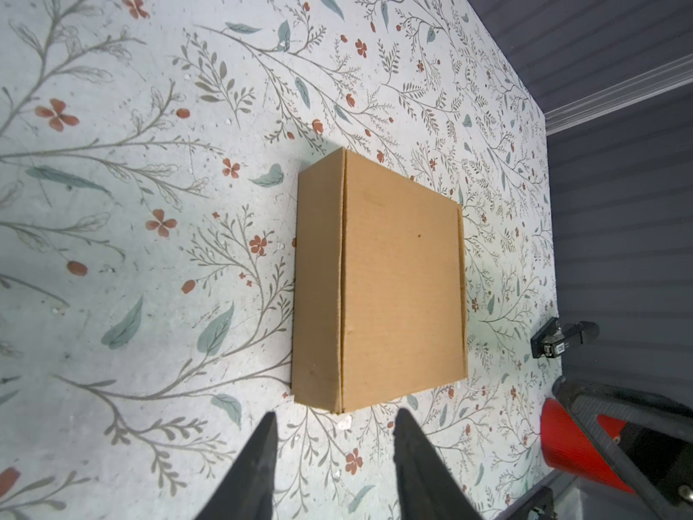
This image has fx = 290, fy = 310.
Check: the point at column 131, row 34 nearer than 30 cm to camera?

yep

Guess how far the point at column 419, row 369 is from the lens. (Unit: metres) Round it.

0.21 m

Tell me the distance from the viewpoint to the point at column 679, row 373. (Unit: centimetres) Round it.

55 cm

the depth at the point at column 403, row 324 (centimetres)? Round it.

21 cm

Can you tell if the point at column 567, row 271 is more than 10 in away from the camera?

yep

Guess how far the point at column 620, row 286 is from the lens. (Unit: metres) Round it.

0.63 m

